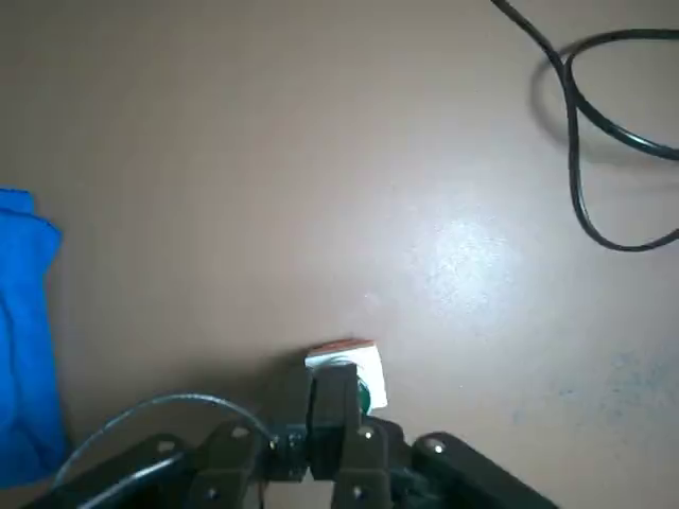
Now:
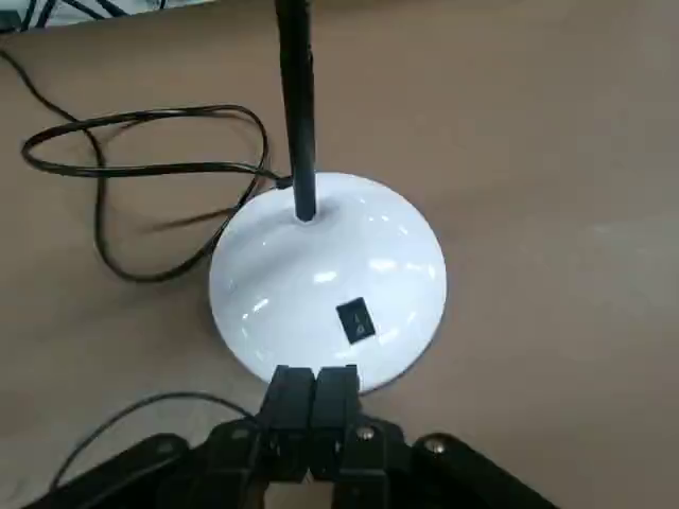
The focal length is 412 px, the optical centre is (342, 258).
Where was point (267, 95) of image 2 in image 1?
out of view
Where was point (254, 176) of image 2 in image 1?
out of view
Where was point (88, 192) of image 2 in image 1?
[558, 136]
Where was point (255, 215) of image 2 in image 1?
out of view
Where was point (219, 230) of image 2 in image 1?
out of view
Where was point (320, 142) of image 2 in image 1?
out of view
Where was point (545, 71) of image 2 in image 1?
out of view
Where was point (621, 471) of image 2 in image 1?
out of view
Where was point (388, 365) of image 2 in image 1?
out of view
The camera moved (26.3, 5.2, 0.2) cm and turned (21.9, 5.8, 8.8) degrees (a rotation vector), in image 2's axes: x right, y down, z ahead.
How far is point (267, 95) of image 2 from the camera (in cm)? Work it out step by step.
In image 1: out of view, so can't triangulate
Estimated depth ≈ 30.1 cm
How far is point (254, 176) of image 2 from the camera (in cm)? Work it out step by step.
In image 1: out of view, so can't triangulate
Estimated depth ≈ 27.4 cm
